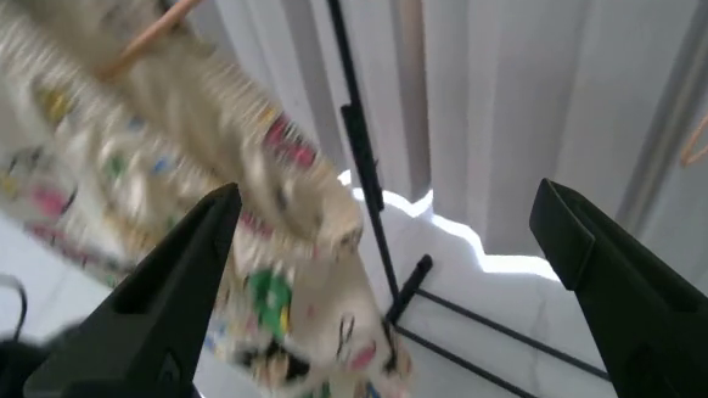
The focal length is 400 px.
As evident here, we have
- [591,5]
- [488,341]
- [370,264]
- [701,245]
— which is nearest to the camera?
[591,5]

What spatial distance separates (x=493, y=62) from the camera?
0.92 metres

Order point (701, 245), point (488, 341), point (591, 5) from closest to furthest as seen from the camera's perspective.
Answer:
point (591, 5) → point (701, 245) → point (488, 341)

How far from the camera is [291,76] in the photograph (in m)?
1.35

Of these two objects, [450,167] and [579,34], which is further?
[450,167]

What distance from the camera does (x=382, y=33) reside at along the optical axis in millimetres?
1065

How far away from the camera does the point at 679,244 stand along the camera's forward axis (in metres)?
0.91

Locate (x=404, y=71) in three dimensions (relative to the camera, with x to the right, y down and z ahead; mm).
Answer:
(143, -362, 1119)

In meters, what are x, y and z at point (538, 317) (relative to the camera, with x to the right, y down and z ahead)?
(0.531, 0.340, 1.121)

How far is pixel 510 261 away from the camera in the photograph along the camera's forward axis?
125.4cm

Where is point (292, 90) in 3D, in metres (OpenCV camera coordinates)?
(-0.216, -0.379, 1.386)

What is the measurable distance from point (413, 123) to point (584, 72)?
20.42 inches

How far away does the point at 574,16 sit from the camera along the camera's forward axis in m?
0.75

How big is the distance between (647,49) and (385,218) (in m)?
0.95

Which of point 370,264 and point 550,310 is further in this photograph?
point 370,264

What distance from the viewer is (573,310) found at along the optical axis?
1.11m

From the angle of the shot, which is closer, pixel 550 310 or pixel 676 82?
pixel 676 82

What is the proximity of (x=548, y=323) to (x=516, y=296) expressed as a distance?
4.41 inches

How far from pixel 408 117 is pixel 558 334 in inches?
29.88

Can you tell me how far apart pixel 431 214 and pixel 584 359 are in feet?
2.12

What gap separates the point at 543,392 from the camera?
99.2cm

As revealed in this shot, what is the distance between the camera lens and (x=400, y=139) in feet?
4.23

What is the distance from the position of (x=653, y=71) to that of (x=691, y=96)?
3.34 inches
